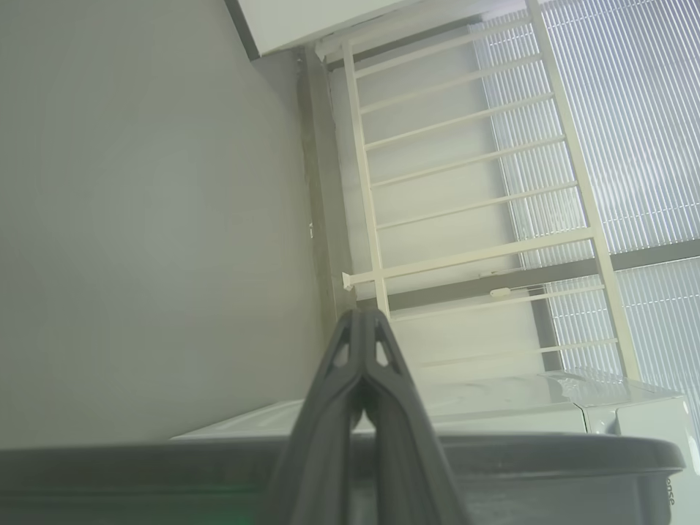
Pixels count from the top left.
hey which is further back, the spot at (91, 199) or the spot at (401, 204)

the spot at (401, 204)

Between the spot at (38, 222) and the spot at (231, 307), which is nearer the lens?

the spot at (38, 222)

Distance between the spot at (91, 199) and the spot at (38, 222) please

roughly 0.102 m

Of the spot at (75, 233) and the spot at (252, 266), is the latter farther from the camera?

yes

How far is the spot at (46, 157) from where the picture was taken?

roughly 0.573 m

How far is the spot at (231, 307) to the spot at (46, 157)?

roughly 0.487 m

